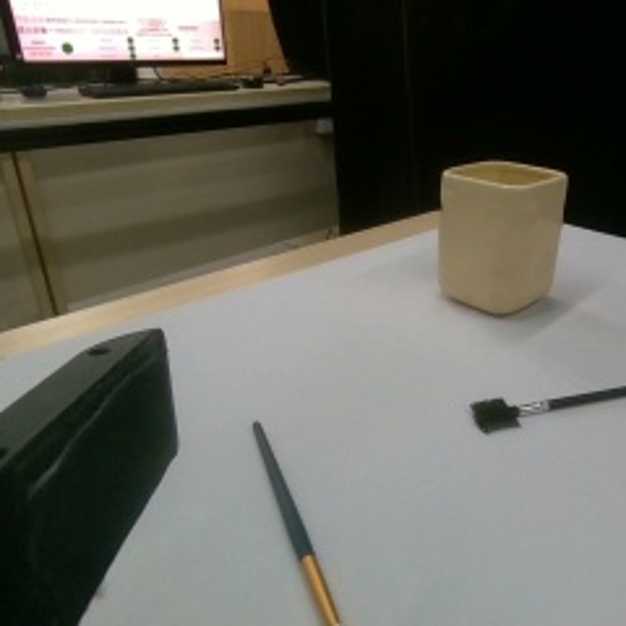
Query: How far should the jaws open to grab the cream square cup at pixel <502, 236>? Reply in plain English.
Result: For the cream square cup at pixel <502, 236>, the width is 10.2 centimeters.
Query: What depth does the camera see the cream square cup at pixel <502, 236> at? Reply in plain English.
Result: The depth of the cream square cup at pixel <502, 236> is 43.5 centimeters.
